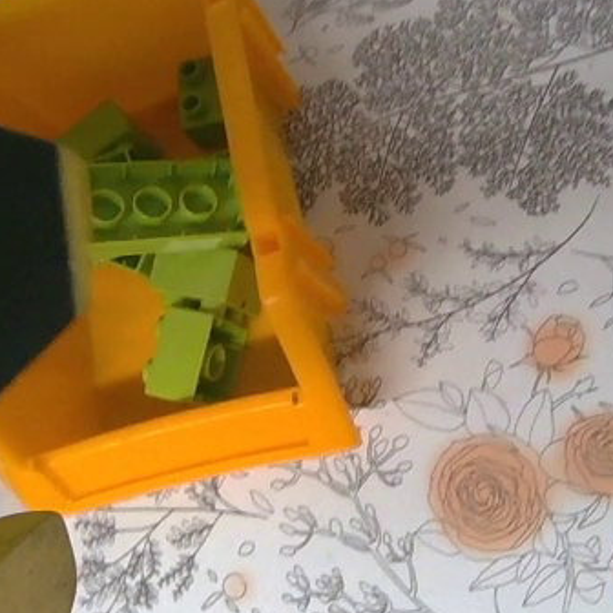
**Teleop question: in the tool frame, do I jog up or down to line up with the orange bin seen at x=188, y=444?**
down

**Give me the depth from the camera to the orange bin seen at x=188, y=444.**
23.3 cm

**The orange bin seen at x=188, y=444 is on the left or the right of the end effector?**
left

